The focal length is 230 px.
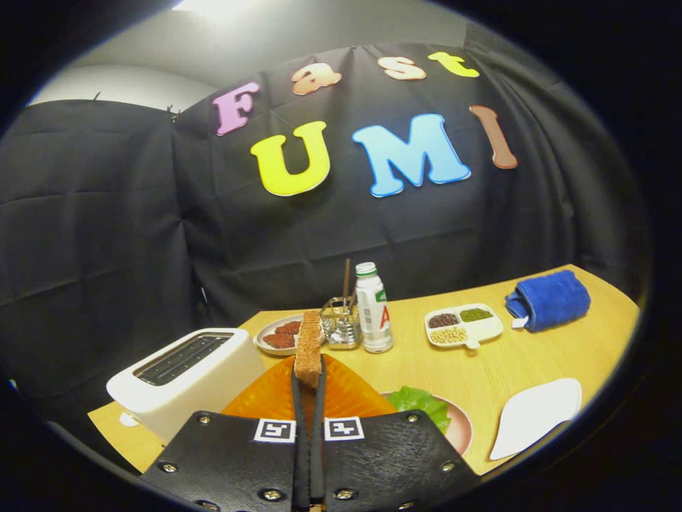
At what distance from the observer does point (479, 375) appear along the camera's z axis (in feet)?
0.901

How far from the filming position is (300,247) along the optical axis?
33.00 inches

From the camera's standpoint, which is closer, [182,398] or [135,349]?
[182,398]

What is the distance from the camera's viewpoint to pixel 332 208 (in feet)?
2.582

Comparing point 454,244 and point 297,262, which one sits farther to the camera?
point 297,262

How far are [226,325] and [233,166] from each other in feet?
2.800

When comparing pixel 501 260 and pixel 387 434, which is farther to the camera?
pixel 501 260

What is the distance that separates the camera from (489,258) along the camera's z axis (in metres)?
0.667

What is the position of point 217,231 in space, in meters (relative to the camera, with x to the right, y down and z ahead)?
(-0.533, -0.129, 0.910)

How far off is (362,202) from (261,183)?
1.325ft

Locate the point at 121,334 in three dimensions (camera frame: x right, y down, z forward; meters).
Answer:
(-0.792, 0.326, 0.511)

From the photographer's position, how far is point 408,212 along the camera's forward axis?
0.719 metres

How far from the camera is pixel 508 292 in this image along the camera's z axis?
19.67 inches

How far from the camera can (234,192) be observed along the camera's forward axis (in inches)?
34.03

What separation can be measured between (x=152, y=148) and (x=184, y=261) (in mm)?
696

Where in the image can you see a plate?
[460, 427]

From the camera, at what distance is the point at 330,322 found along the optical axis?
0.489 m

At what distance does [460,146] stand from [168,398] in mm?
953
